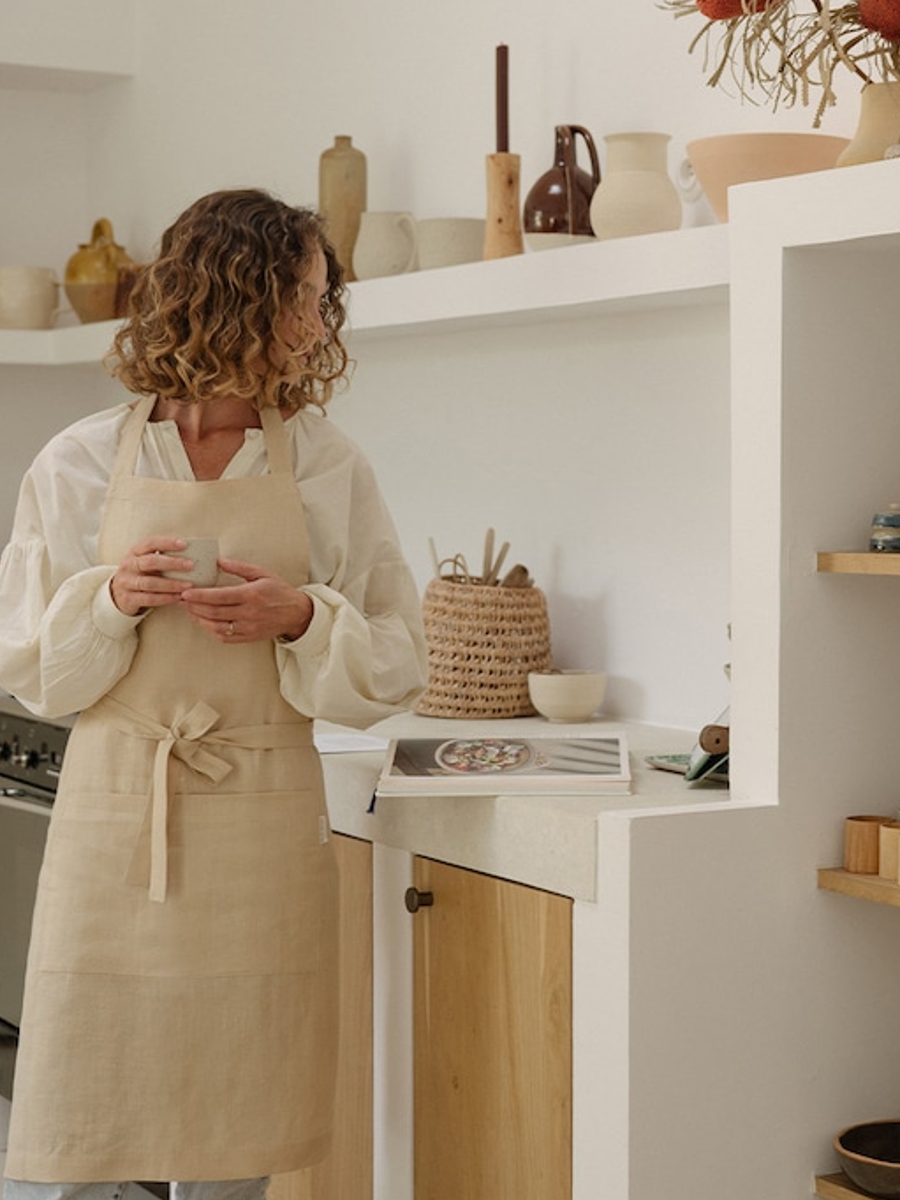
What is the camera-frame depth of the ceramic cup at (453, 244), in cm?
359.8
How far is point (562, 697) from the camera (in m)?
3.369
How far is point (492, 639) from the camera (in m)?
3.451
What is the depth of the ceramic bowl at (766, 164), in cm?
281.8
